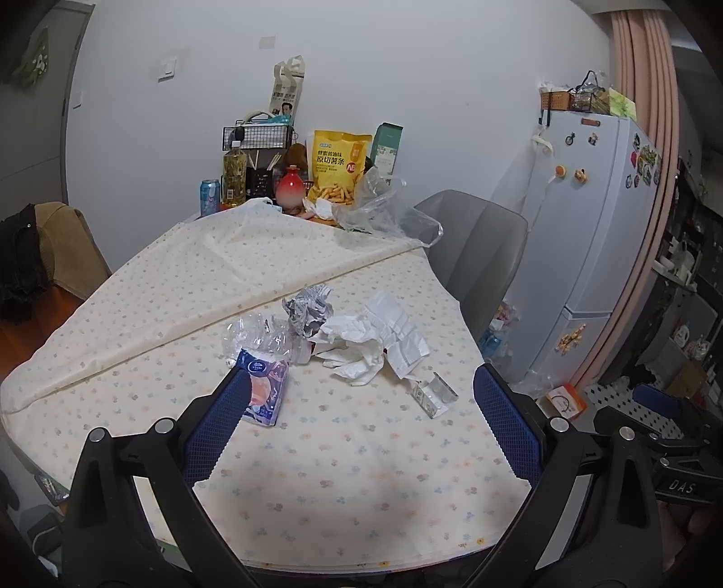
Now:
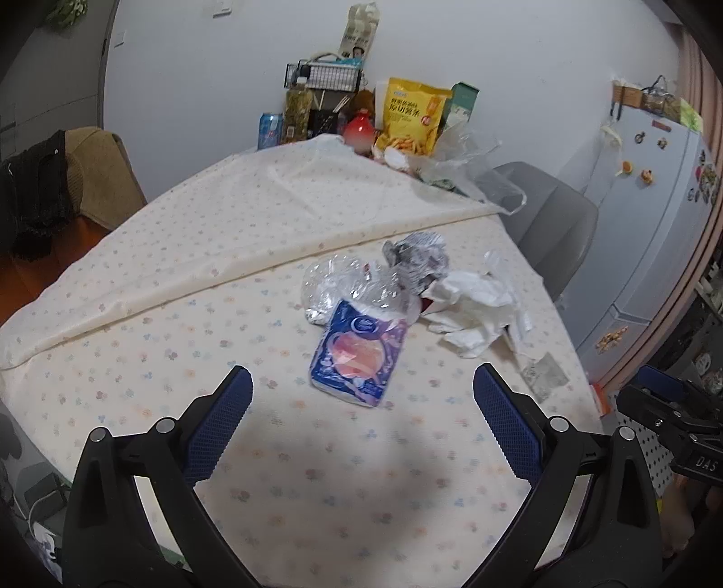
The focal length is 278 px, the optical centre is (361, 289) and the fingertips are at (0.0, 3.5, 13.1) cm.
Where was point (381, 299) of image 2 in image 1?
[274, 345]
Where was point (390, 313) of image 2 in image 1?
[276, 356]
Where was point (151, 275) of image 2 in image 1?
[115, 338]
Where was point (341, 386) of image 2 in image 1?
[244, 411]
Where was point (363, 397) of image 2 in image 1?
[259, 419]
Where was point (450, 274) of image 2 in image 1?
[328, 320]
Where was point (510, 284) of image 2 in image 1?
[394, 318]
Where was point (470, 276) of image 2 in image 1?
[347, 318]
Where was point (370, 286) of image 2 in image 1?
[268, 337]
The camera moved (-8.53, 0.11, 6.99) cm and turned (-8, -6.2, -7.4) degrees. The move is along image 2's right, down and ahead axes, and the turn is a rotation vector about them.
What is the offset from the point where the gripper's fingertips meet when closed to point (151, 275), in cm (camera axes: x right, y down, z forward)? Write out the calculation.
In image 1: (115, 338)
Lens distortion: too large to triangulate
Depth ≈ 21.4 cm
Right of the camera ≈ -20.4 cm
Down from the camera ≈ -1.4 cm
Offset = (right, down, depth) − fingertips = (-20.4, -1.4, 21.4) − (0.0, 3.5, 13.1) = (-20.4, -4.9, 8.3) cm
Between the fingers? no
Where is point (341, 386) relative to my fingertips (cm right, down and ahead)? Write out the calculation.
In image 1: (244, 411)
Lens distortion: too large to triangulate
Depth ≈ 18.9 cm
Right of the camera ≈ -1.4 cm
Down from the camera ≈ 6.9 cm
Offset = (right, down, depth) − fingertips = (-1.4, 6.9, 18.9) − (0.0, 3.5, 13.1) = (-1.4, 3.4, 5.8) cm
Between the fingers? no
